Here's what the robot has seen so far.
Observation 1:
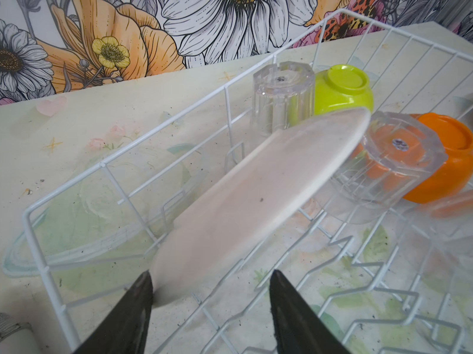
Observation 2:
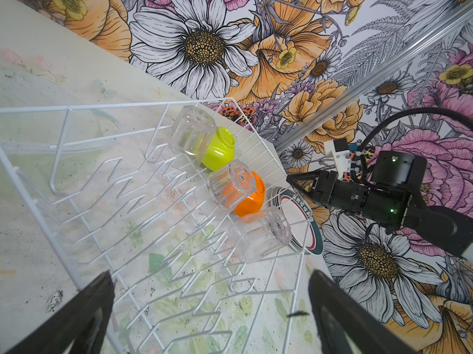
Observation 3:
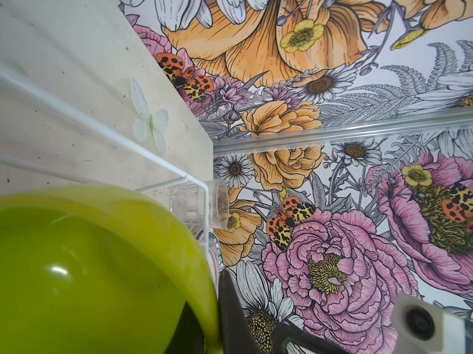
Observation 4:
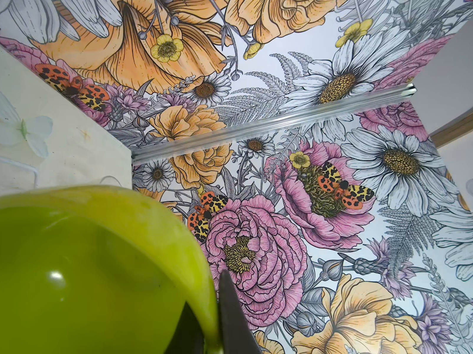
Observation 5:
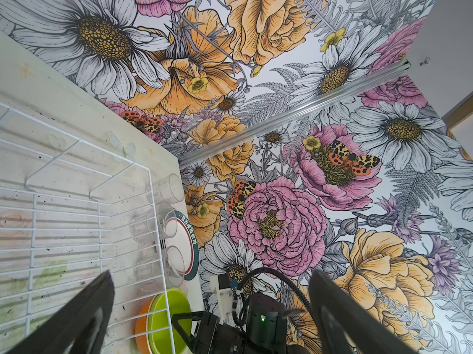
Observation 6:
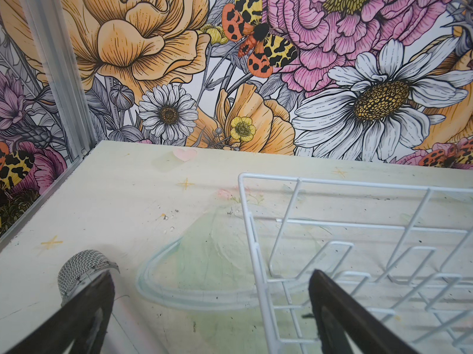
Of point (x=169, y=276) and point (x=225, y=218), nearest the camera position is point (x=169, y=276).
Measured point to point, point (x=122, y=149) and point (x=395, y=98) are 58.0cm apart.
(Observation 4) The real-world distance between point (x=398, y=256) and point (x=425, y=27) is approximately 53.4cm.
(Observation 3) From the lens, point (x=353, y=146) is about 64.4cm away.
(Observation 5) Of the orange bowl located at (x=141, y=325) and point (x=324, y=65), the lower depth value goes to the orange bowl located at (x=141, y=325).
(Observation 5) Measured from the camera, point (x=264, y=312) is 36.6cm away.
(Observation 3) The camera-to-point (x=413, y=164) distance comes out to 60.5cm.
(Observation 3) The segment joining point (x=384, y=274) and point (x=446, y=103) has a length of 43.1cm.
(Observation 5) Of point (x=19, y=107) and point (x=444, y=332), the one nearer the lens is point (x=19, y=107).
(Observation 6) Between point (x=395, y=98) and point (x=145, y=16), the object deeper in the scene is point (x=395, y=98).
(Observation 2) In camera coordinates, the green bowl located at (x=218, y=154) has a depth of 42.5cm.
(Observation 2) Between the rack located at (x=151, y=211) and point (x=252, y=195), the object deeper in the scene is point (x=252, y=195).
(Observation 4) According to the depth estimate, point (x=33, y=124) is 30.5cm from the camera.
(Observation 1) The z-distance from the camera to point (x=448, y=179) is 24.3cm.
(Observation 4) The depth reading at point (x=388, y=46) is 53.9cm.
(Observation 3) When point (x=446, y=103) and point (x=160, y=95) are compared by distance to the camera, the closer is point (x=160, y=95).
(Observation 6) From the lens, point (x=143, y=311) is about 19.2cm away.
